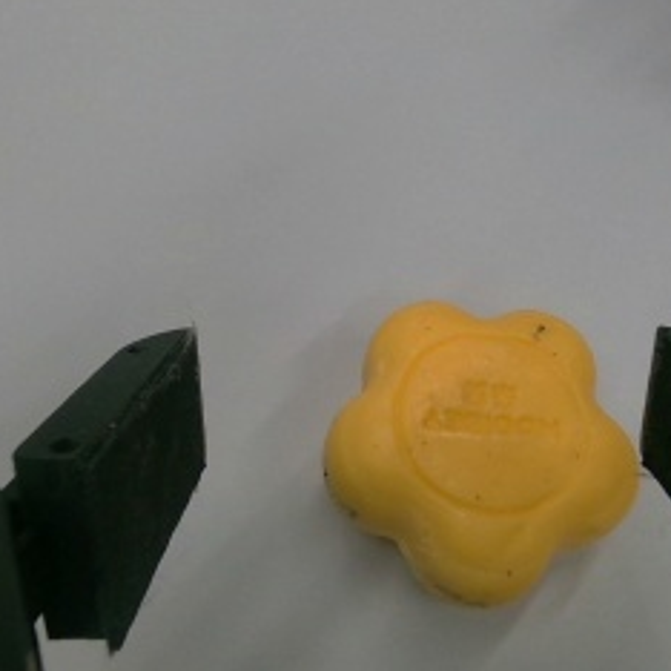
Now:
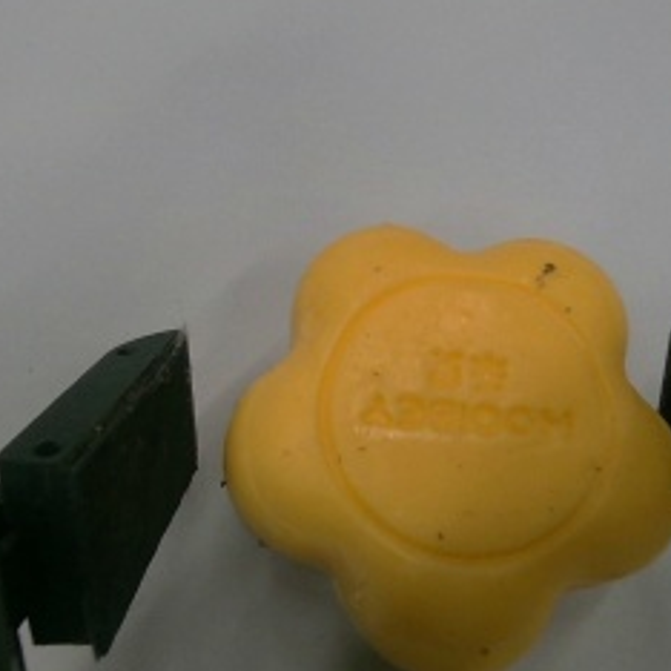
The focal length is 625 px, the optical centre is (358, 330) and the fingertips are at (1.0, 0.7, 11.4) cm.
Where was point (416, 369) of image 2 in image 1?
[456, 393]
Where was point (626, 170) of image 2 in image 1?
[596, 262]
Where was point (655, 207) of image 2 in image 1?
[618, 289]
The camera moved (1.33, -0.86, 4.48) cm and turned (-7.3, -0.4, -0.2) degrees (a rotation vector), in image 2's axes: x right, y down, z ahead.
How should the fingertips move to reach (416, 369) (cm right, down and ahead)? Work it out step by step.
Same point in image 1: (456, 393)
Lens distortion: small
Corrected for the turn = (456, 393) rotated by (7.3, 0.4, 0.2) degrees = (460, 314)
Parallax in y = 314 - 369 = -55 px
Pixels from centre = 314 - 330 = -16 px
Depth = (focal length × move down - pixels from centre × move ahead) / parallax = (625 × (-0.86) - (-16) × 4.48) / (-55) = (-537.5 - (-71.68)) / (-55) = -465.82 / (-55) = 8.5 cm
Right of the camera = (x - centre x) × depth / focal length = (416 - 358) × 8.5 / 625 = 0.8 cm
Down from the camera = (y - centre y) × depth / focal length = (369 - 330) × 8.5 / 625 = 0.5 cm
From the fingertips = (right, down, depth) - fingertips = (0.8, 0.5, 8.5) - (1.0, 0.7, 11.4) = (-0.2, -0.2, -2.9) cm
Between the fingers? maybe
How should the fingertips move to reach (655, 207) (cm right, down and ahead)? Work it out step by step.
Same point in image 1: (618, 289)
Lens distortion: small
Corrected for the turn = (618, 289) rotated by (7.3, 0.4, 0.2) degrees = (628, 209)
Parallax in x = 628 - 655 = -27 px
Pixels from centre = 628 - 358 = 270 px
Depth = (focal length × move right - pixels from centre × move ahead) / parallax = (625 × 1.33 - 270 × 4.48) / (-27) = (831.25 - 1209.6) / (-27) = -378.35 / (-27) = 14.0 cm
Right of the camera = (x - centre x) × depth / focal length = (655 - 358) × 14.0 / 625 = 6.7 cm
Down from the camera = (y - centre y) × depth / focal length = (207 - 330) × 14.0 / 625 = -2.8 cm
From the fingertips = (right, down, depth) - fingertips = (6.7, -2.8, 14.0) - (1.0, 0.7, 11.4) = (5.7, -3.5, 2.6) cm
Between the fingers? no
